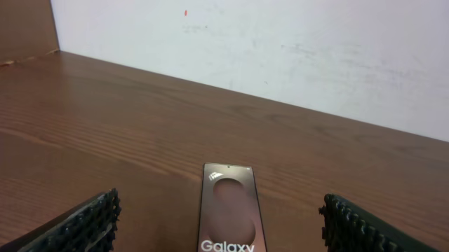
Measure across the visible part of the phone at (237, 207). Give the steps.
Actual span ≈ 7.5 cm
Opposite edges: (200, 207), (259, 207)
Span in the image = 259 − 200 = 59 px
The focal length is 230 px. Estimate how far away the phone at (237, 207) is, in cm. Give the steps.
Distance = focal length × actual span ÷ span in the image = 230 × 7.5 ÷ 59 = 29.2 cm
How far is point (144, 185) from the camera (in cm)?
30.1
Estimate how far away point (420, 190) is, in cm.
40.2
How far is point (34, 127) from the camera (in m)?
0.356
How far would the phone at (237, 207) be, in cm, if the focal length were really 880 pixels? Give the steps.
Distance = focal length × actual span ÷ span in the image = 880 × 7.5 ÷ 59 = 111.9 cm
